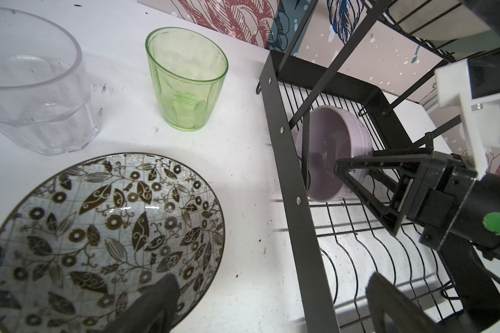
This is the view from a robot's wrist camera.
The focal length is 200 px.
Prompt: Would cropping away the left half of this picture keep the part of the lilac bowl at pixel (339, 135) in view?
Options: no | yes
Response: yes

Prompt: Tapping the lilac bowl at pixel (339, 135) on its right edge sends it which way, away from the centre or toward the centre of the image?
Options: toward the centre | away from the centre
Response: toward the centre

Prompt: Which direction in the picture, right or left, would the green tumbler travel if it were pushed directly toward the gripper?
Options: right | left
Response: right

